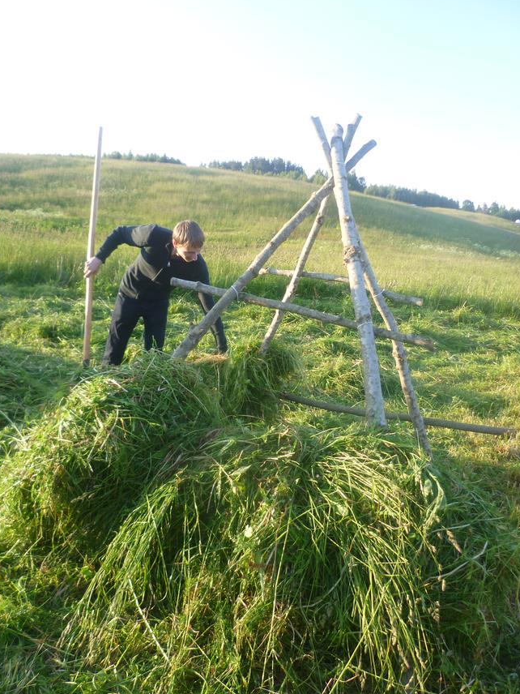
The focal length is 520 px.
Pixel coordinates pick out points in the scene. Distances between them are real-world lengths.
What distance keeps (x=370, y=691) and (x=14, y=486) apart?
1.84 metres

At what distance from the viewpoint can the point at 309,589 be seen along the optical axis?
2.13 meters

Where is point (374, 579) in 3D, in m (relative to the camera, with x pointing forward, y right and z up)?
(2.02, 0.45, -0.91)

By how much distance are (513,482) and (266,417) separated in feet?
6.27

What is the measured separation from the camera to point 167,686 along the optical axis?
201 centimetres

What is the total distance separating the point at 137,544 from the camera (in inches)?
89.9

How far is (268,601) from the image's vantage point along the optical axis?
2.05 metres

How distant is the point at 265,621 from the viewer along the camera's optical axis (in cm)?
205

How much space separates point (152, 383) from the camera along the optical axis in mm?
2805

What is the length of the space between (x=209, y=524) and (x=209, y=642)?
0.46 metres

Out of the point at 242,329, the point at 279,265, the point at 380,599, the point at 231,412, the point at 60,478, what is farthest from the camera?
the point at 279,265

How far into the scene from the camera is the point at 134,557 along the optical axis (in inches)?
88.6

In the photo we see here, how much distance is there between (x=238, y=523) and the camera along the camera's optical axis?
223cm

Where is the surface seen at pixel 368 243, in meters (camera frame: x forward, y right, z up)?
(23.44, 4.93, 4.71)

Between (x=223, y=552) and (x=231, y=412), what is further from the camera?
(x=231, y=412)

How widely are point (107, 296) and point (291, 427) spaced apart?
6.80 meters

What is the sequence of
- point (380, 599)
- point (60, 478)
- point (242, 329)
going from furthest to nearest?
point (242, 329)
point (60, 478)
point (380, 599)

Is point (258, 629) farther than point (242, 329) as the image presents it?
No

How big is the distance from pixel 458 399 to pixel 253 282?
196 inches

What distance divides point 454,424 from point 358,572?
224 cm

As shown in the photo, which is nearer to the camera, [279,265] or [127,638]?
[127,638]

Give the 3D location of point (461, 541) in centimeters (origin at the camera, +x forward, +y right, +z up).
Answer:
(217, 85, -82)

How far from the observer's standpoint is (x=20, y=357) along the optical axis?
5452 mm
